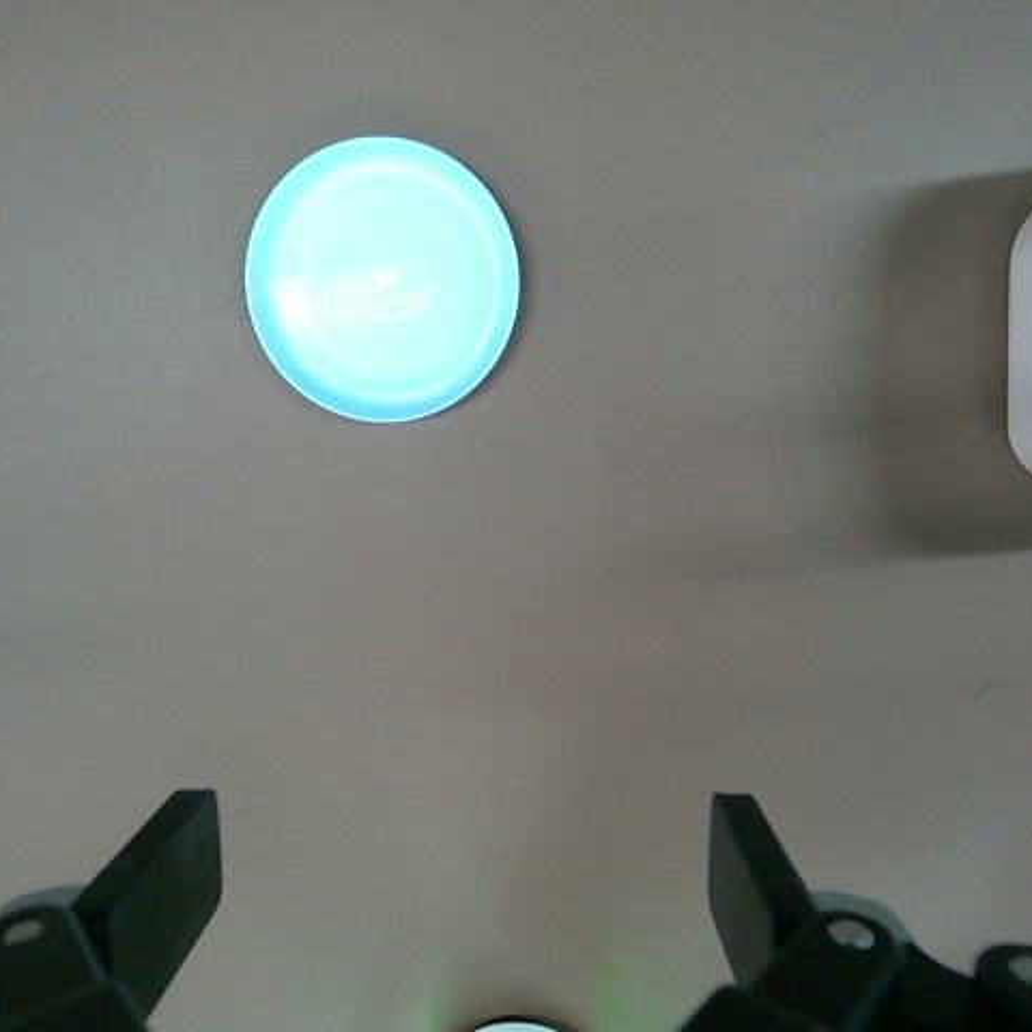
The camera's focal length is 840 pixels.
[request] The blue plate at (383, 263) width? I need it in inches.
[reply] About 7.3 in.
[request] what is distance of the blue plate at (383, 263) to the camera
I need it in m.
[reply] About 0.565 m.
